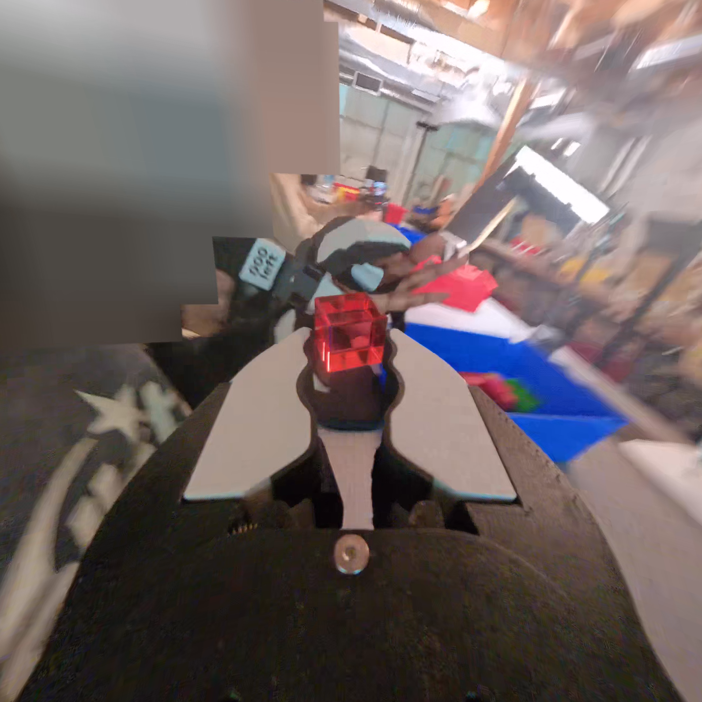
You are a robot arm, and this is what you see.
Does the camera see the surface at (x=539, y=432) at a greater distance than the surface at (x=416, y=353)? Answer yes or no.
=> yes
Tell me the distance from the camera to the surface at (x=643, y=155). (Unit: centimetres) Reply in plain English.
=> That's 445.3 centimetres.
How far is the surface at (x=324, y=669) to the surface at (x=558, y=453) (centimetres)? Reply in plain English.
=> Just about 50.3 centimetres.
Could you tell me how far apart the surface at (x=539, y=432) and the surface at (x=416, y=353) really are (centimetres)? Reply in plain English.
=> ~36.0 centimetres
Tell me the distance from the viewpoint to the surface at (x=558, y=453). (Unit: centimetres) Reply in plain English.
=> Around 42.6 centimetres.
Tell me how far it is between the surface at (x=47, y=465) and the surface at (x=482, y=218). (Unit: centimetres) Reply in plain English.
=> Straight line: 136.4 centimetres.
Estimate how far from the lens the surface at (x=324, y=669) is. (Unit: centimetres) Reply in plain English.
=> I'd say 3.8 centimetres.
